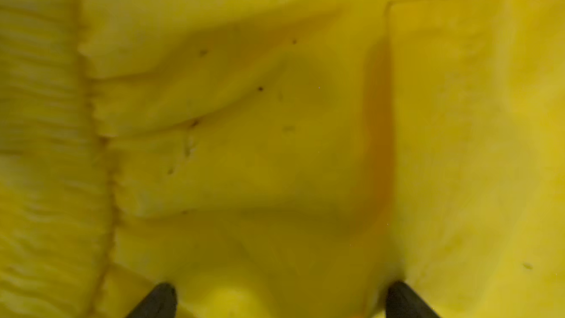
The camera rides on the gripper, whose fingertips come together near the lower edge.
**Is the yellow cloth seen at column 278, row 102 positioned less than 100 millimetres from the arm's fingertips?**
Yep

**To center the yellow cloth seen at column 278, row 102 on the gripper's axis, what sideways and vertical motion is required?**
Right 1 millimetre, up 58 millimetres

